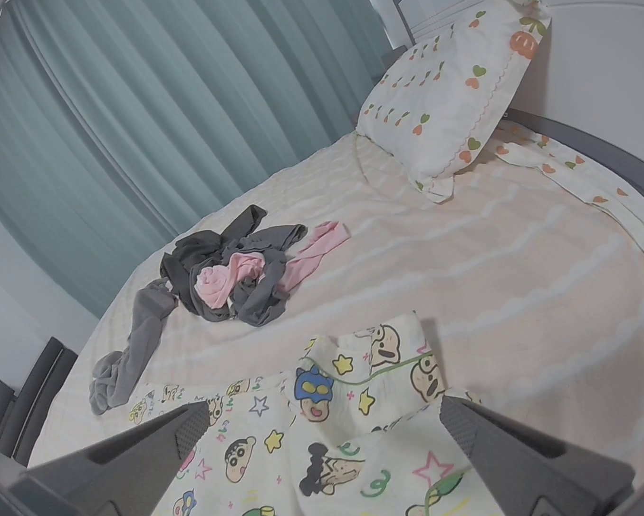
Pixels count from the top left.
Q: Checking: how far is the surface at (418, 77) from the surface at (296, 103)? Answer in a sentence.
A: Going straight from the surface at (418, 77) to the surface at (296, 103) covers 0.842m.
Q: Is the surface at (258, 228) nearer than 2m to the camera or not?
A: Yes.
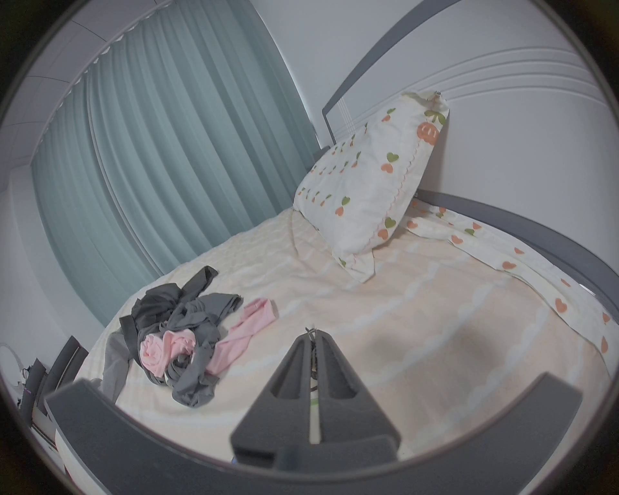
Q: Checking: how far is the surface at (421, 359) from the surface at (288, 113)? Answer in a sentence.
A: Going straight from the surface at (421, 359) to the surface at (288, 113) covers 1.446m.
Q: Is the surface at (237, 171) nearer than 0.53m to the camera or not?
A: No.
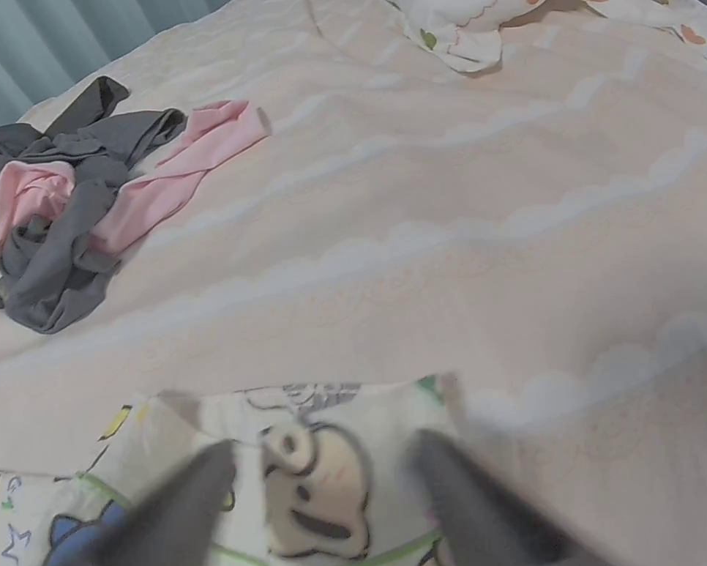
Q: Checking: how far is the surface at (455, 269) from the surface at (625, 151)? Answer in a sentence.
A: Going straight from the surface at (455, 269) to the surface at (625, 151) covers 0.120m.
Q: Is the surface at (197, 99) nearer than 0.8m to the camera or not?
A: Yes.
